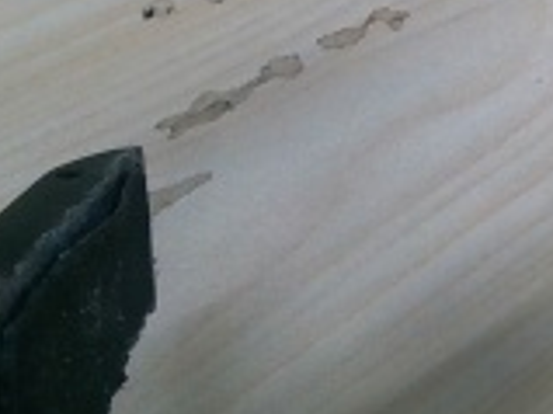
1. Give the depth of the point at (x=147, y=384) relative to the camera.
About 12 cm.
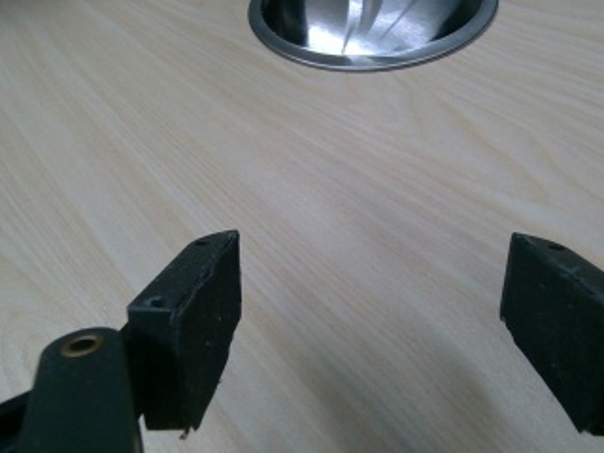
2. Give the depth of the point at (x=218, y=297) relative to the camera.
About 8 cm.
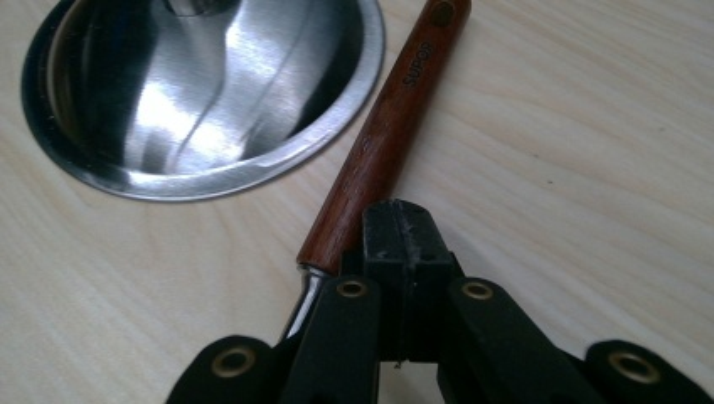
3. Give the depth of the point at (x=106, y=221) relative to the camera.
About 13 cm.
